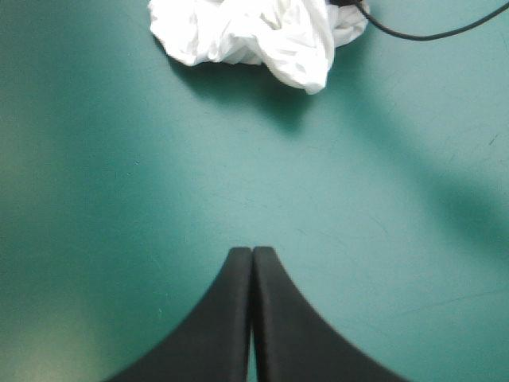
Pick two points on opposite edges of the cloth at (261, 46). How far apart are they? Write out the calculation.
True span ≈ 18.8 cm
Opposite edges: (163, 46), (337, 46)
Span in pixels = 337 - 163 = 174 px
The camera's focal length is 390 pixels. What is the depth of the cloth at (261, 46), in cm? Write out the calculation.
Distance = focal length × true span / span in pixels = 390 × 18.8 / 174 = 42.1 cm
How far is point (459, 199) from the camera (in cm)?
40.1
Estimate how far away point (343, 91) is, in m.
0.435
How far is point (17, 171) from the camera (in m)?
0.389
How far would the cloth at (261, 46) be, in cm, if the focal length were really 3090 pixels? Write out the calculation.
Distance = focal length × true span / span in pixels = 3090 × 18.8 / 174 = 333.9 cm
